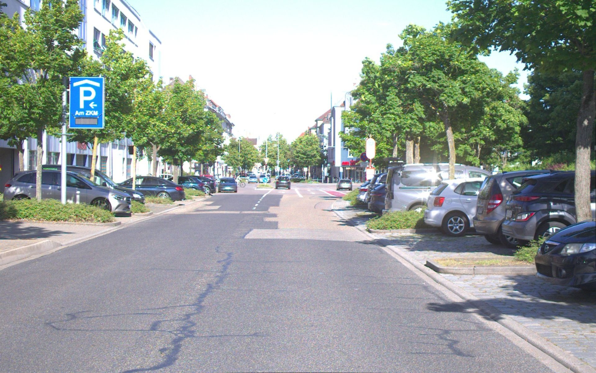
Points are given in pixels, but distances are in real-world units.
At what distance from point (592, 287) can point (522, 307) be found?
83cm

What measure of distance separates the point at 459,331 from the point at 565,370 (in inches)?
86.1

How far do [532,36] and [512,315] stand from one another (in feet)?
21.3

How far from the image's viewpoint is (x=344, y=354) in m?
8.97

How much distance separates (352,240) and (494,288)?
36.8 feet

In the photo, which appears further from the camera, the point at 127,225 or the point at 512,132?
the point at 512,132

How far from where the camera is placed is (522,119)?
71.2 metres

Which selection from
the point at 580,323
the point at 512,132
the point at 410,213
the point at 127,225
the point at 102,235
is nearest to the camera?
the point at 580,323

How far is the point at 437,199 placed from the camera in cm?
2704

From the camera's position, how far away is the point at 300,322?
10.9 metres

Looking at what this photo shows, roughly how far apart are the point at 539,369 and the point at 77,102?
84.4 ft

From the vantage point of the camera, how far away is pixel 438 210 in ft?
88.5

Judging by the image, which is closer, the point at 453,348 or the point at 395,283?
the point at 453,348

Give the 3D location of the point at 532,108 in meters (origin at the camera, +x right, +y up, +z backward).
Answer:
(16.89, 5.24, -75.86)

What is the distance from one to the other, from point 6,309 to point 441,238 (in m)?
15.8

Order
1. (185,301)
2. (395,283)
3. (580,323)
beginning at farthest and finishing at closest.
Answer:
(395,283) > (185,301) > (580,323)

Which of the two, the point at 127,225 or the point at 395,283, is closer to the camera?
the point at 395,283

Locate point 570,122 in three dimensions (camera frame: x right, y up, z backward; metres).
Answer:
(17.41, 3.82, -67.47)

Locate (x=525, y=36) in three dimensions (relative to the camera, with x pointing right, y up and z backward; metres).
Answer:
(3.63, 2.30, -16.84)

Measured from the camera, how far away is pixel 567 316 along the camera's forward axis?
11.6 m

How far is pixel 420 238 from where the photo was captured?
26.4m

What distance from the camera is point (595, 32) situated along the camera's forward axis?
600 inches

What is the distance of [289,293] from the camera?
13646 mm
